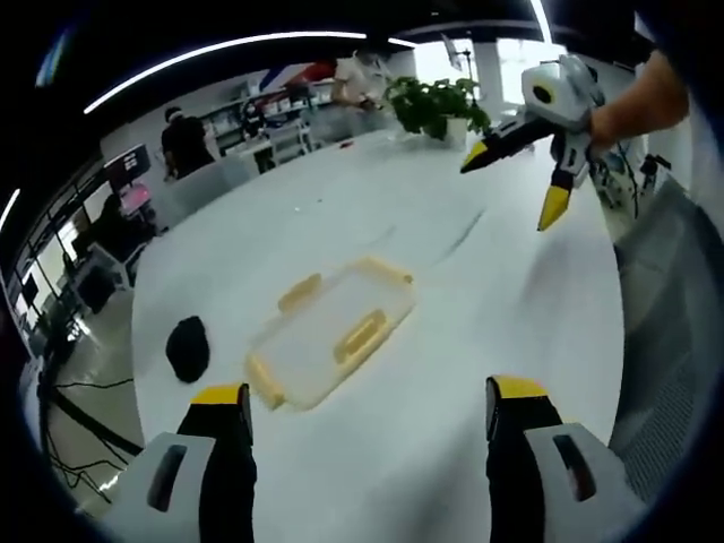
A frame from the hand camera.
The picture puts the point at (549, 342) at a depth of 7.1 inches.
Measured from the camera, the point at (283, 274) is 13.1 inches away.
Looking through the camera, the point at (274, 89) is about 132.0 inches away.
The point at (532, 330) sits 7.7 inches from the camera.
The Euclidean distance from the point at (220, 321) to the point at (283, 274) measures 4.5 inches.
